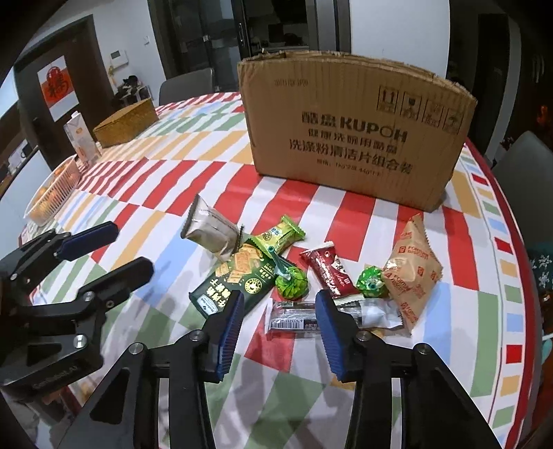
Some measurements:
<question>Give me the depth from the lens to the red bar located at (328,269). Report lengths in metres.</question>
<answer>0.164m</answer>
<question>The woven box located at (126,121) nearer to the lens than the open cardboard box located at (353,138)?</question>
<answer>no</answer>
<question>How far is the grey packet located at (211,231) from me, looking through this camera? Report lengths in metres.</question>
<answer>0.179m</answer>
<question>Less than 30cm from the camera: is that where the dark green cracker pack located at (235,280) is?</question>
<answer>yes</answer>
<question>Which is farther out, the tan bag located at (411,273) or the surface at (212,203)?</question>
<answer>the surface at (212,203)</answer>
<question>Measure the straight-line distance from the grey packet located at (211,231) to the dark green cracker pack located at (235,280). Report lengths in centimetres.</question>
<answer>4.7cm</answer>
